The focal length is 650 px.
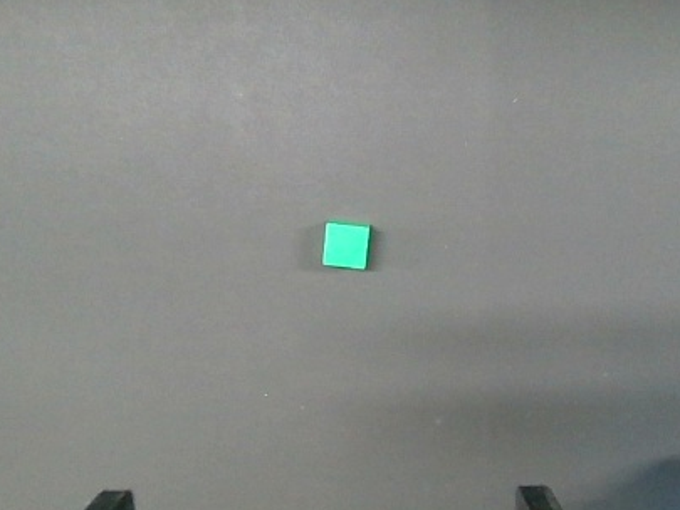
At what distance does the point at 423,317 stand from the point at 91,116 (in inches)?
13.18

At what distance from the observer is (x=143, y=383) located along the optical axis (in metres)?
0.596

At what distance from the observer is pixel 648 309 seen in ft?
1.835

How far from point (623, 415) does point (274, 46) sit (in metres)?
0.447

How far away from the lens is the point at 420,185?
1.836ft

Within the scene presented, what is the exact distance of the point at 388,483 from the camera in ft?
1.945

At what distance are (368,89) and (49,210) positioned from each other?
0.297 m

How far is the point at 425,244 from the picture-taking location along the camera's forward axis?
565mm

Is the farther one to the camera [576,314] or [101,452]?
[101,452]

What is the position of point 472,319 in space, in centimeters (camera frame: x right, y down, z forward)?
(11.8, 5.8, 57.1)

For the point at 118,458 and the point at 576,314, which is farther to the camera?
the point at 118,458

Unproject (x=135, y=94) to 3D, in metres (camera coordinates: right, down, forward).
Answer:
(-0.173, -0.135, 0.565)

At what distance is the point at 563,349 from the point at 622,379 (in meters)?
0.061

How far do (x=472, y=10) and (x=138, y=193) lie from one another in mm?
322

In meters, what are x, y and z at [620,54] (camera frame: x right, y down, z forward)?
(0.233, -0.166, 0.536)

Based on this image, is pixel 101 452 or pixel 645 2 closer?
pixel 645 2

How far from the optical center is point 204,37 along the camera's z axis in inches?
21.88

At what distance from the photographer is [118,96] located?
56.6 centimetres

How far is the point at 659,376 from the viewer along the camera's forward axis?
1.856 feet

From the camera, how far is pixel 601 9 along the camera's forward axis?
533 mm

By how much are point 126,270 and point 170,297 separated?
0.045m
